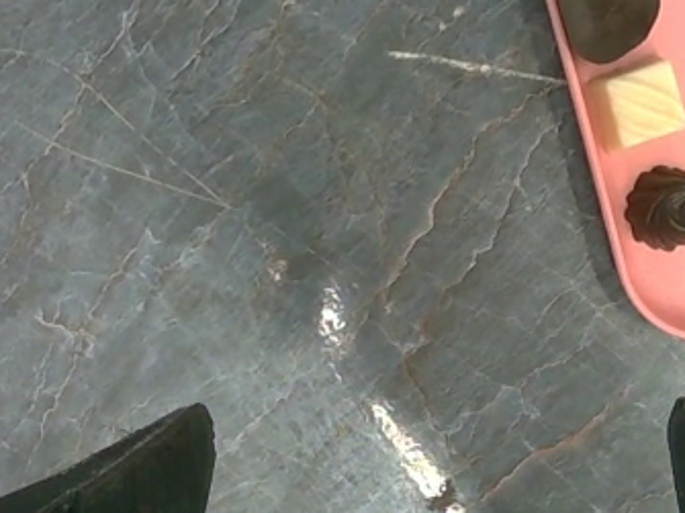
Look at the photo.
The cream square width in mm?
29
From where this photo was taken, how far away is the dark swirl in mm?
267
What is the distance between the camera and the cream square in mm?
261
